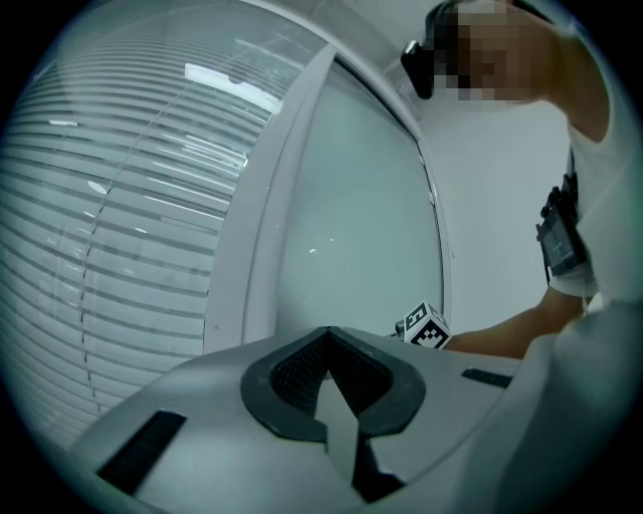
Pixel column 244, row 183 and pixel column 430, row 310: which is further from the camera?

pixel column 430, row 310

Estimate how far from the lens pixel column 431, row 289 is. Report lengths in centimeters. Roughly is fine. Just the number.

60

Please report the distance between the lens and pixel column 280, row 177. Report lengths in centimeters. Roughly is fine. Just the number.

18

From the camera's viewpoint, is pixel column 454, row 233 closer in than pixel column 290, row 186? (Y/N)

N

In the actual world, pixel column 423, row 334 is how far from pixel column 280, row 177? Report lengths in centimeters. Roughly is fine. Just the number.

33

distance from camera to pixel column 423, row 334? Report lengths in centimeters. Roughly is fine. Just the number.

21

